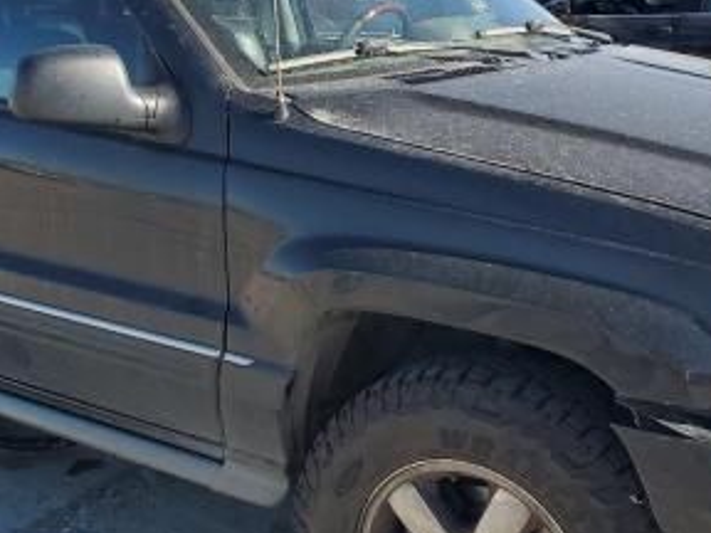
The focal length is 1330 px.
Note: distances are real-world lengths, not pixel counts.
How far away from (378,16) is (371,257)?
107cm

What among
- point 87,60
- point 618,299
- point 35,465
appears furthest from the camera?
point 35,465

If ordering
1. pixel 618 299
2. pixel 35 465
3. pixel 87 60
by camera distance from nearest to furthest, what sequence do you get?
1. pixel 618 299
2. pixel 87 60
3. pixel 35 465

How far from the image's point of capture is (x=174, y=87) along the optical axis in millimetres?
3057

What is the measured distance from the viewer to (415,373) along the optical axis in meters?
2.78

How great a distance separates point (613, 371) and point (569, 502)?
29 cm

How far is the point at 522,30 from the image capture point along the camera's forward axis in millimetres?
3943

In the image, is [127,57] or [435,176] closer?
[435,176]

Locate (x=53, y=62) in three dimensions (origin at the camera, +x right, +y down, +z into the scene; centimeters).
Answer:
(-67, -45, 292)

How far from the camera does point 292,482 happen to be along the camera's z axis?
3097 millimetres

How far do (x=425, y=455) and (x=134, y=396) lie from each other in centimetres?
88

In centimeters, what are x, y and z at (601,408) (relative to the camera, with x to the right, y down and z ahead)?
(48, 28, 262)

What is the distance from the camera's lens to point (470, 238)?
2.63 metres

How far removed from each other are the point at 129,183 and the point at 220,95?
1.05ft

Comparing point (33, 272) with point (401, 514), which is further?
point (33, 272)

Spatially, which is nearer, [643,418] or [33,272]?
[643,418]

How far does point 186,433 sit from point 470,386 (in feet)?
2.83

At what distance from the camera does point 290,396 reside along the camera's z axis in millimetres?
2979

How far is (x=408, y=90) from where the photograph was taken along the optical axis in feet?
10.2

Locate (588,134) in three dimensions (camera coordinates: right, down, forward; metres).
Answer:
(0.50, -0.28, 2.88)

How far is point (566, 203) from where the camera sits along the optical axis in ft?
8.44

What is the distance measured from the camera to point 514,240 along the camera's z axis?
2.59 m

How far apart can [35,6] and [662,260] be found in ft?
5.98
